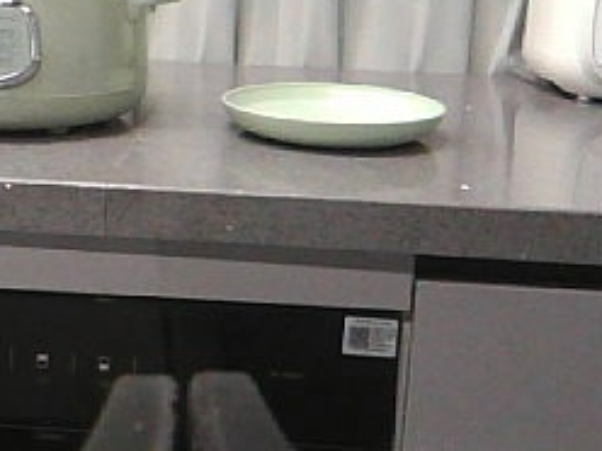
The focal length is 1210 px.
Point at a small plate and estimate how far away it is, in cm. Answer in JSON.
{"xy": [358, 103], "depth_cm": 113.6}
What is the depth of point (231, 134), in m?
1.056
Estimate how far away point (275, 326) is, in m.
0.901
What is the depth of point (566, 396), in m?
0.893
